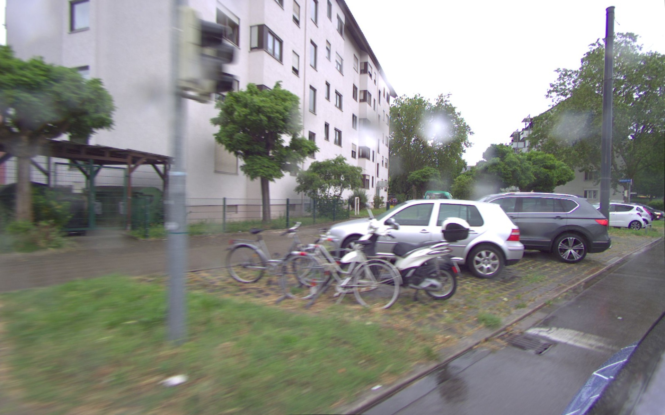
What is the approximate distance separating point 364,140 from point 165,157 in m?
24.7

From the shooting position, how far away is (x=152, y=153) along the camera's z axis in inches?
443

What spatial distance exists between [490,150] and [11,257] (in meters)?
25.3

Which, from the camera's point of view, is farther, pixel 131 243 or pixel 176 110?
pixel 131 243

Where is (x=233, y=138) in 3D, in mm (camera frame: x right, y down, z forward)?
(-3108, -2070, 11343)

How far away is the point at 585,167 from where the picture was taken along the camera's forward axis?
4121 centimetres

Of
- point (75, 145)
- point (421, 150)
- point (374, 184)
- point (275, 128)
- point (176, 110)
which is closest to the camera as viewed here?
point (176, 110)

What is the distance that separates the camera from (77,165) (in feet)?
41.1

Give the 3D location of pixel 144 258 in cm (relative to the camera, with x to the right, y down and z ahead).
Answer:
(-365, 105, 684)

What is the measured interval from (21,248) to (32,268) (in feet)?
6.98

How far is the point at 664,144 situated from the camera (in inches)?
1425

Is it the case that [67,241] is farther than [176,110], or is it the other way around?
[67,241]

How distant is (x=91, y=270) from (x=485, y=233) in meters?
7.00

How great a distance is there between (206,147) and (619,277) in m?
13.3

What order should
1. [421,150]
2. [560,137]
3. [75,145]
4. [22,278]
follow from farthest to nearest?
[421,150] → [560,137] → [75,145] → [22,278]

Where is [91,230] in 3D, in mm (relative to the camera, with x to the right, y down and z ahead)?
(-7661, 837, 11143)

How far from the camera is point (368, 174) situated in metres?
35.7

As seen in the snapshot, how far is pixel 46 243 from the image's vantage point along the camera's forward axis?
25.2 ft

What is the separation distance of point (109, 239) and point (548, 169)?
27443mm

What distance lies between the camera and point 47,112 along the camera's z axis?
29.0ft

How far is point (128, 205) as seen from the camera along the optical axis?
34.7ft

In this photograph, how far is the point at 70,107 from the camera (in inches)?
320

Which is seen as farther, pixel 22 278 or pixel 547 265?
pixel 547 265
